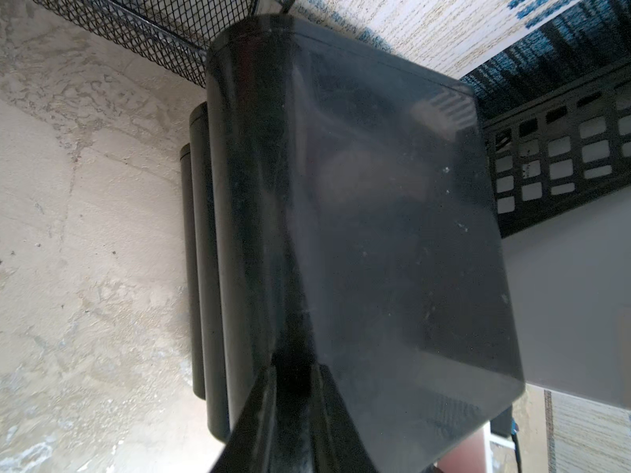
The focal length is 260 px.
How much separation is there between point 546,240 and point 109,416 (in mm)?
372

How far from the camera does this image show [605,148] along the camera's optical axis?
0.216 metres

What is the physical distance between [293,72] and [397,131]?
0.213ft

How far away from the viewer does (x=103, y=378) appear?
0.633ft

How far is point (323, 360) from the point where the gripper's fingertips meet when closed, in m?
0.011

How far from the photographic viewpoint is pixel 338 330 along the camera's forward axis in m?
0.105

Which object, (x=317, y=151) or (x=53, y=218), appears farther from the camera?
(x=53, y=218)

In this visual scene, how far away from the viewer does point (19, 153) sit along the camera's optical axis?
0.176 m

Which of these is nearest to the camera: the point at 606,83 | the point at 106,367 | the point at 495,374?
the point at 495,374

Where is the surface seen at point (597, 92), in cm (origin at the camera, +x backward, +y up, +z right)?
(-22.7, 10.9, 22.7)

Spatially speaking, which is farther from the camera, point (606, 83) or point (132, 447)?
point (606, 83)

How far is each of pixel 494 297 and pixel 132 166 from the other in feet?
0.945

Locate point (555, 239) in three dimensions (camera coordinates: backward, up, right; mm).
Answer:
(-228, -2, 194)

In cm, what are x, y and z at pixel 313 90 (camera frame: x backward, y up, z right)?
(-11.6, 6.1, -0.1)

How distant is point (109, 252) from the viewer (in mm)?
201

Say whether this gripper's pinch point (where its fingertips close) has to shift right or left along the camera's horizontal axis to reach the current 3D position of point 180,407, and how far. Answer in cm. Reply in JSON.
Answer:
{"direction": "left", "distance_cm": 10.8}

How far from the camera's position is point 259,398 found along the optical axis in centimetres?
7.5

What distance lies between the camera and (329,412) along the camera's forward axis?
7.2 cm

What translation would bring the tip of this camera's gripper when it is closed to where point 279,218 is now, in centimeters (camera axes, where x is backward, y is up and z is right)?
(-0.2, 5.5, -0.7)

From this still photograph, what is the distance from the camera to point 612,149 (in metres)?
0.212

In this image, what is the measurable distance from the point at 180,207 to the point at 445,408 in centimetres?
23.3

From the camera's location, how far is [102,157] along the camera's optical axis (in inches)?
7.98

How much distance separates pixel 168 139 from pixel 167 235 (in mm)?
82

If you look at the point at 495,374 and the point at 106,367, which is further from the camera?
the point at 106,367

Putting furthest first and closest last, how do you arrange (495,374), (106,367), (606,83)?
(606,83) → (106,367) → (495,374)

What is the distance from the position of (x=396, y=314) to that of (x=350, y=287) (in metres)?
0.030

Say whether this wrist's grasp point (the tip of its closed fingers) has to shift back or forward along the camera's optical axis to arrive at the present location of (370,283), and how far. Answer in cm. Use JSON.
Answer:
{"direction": "forward", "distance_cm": 2.4}
